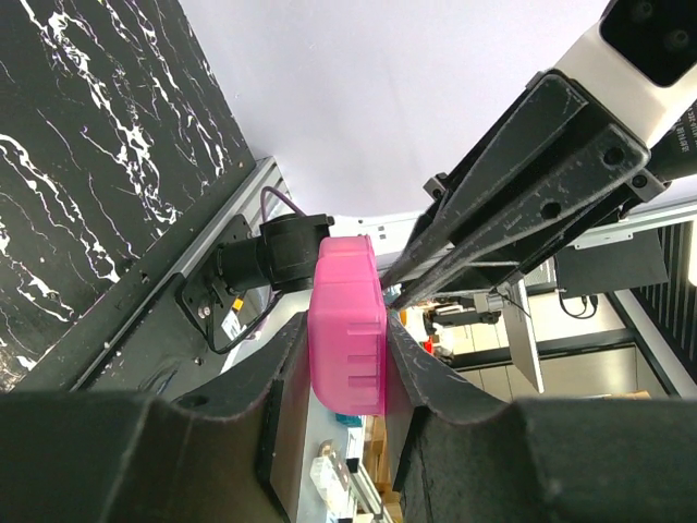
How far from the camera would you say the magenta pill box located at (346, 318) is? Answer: 124 mm.
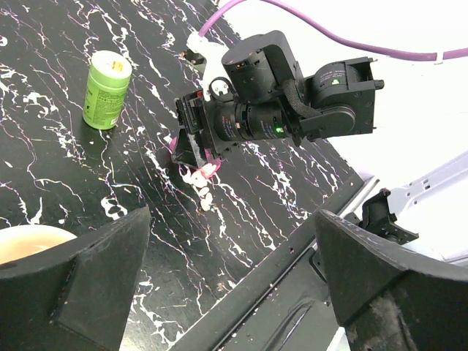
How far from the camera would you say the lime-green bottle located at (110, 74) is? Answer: 353 mm.
